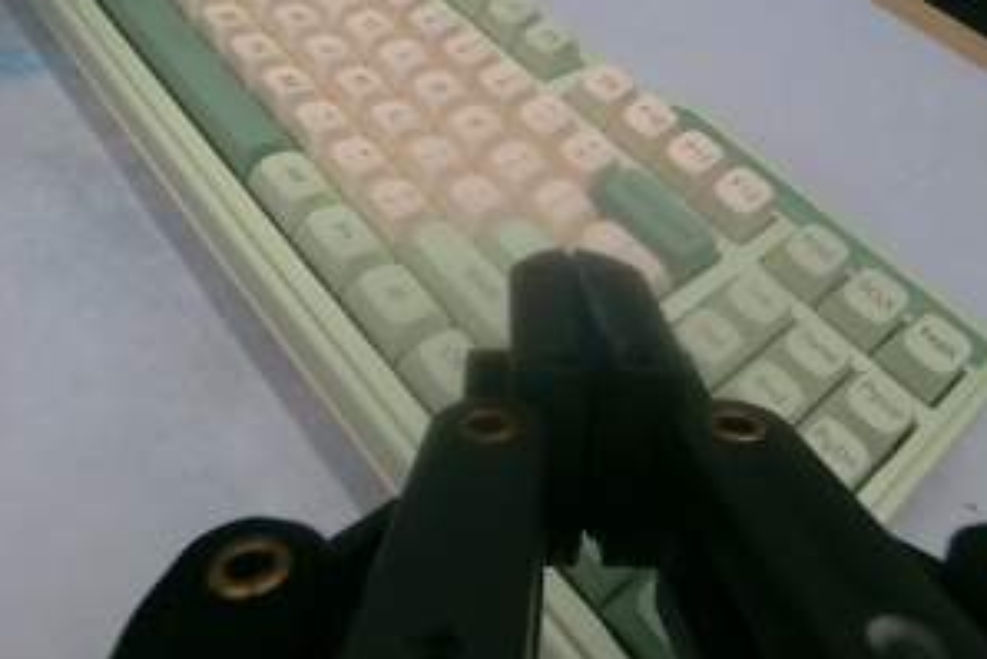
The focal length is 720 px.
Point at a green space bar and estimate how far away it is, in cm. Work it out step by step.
Location: (236, 127)
Edge pixels: (159, 74), (201, 41)
Apparent span = sqrt((201 - 159)^2 + (74 - 41)^2) = 53 px
Real span ≈ 1.6 cm
Depth = focal length * real span / apparent span = 720 * 1.6 / 53 = 21.7 cm
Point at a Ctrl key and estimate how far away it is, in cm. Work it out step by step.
Location: (925, 352)
Edge pixels: (903, 382), (948, 325)
Apparent span = sqrt((948 - 903)^2 + (382 - 325)^2) = 73 px
Real span ≈ 1.9 cm
Depth = focal length * real span / apparent span = 720 * 1.9 / 73 = 18.7 cm
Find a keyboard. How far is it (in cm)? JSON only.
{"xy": [392, 137], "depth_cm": 20.6}
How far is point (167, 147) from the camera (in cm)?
20.1
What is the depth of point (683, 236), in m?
0.20
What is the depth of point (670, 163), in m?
0.21
